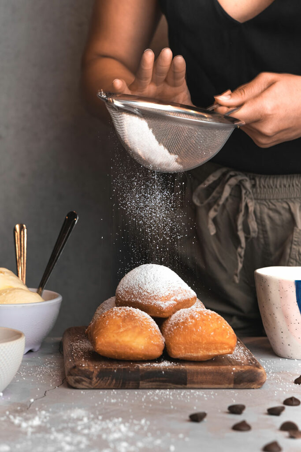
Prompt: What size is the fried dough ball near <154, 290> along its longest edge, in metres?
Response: 0.078 m

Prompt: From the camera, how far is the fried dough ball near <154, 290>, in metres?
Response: 0.749 m

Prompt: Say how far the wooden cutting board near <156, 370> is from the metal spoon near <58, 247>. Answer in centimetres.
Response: 23.5 cm

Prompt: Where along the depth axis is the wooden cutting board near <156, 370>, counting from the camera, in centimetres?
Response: 69.3 cm

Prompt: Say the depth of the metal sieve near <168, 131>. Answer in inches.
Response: 30.7 in

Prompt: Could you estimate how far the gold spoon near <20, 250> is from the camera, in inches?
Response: 35.2 in

